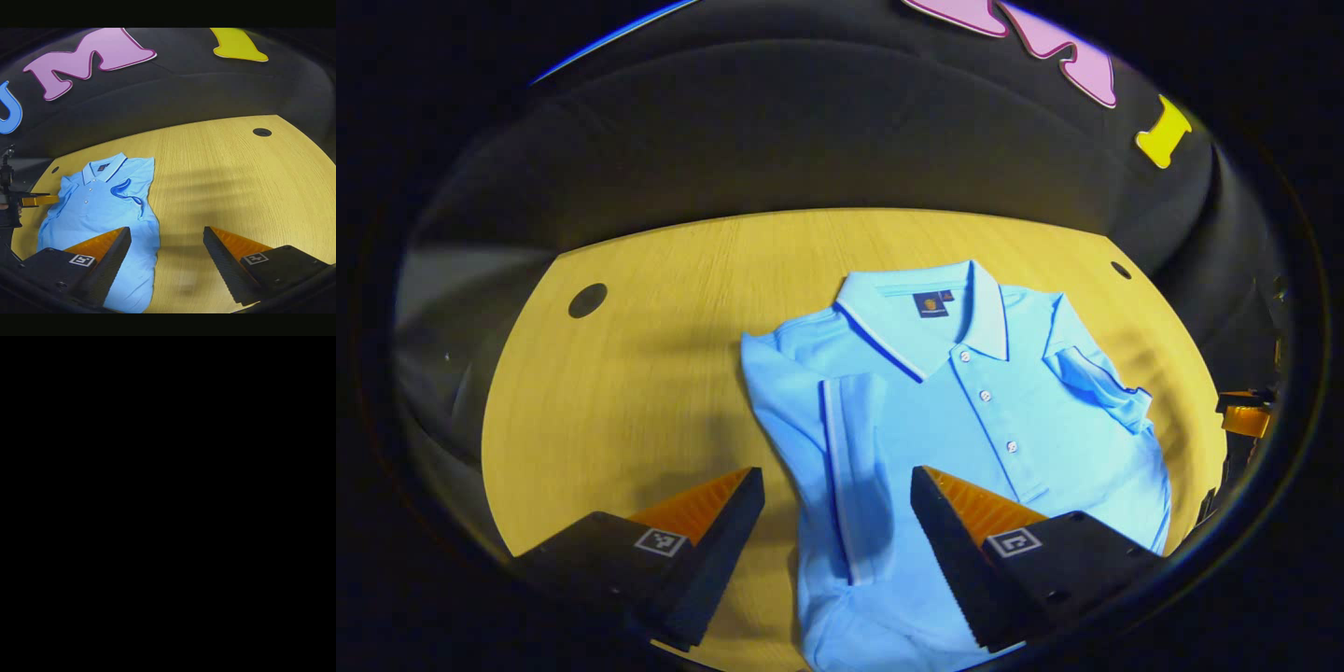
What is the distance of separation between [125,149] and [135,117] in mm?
129

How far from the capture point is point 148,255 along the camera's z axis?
178 millimetres

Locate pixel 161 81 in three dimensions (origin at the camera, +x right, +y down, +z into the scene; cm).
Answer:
(-1.7, -28.4, 32.5)

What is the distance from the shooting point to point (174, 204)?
0.248 meters

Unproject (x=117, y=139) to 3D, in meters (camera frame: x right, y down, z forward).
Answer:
(-0.195, -0.131, 0.522)

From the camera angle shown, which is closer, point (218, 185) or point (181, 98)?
point (218, 185)

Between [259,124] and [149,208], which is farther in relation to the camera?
[259,124]

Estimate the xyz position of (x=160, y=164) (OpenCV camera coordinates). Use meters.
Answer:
(-0.020, -0.011, 0.344)

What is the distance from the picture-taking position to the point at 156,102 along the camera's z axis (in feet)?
1.294

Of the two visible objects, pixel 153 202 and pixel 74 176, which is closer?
pixel 153 202

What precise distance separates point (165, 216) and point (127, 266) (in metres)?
0.124

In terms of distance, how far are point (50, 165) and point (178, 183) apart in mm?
725

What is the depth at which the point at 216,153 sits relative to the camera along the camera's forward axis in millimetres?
323

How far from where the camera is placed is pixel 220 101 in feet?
1.277

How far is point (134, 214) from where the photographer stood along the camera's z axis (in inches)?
9.57

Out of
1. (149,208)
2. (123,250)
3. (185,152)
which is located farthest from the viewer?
(185,152)

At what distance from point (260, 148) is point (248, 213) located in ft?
0.688

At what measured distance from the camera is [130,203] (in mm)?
264

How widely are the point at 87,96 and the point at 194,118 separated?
0.371 metres

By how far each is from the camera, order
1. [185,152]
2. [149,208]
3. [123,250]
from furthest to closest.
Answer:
[185,152] → [149,208] → [123,250]

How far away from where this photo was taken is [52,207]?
30.4cm

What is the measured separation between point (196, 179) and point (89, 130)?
0.455 metres

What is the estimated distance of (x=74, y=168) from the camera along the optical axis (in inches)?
17.87
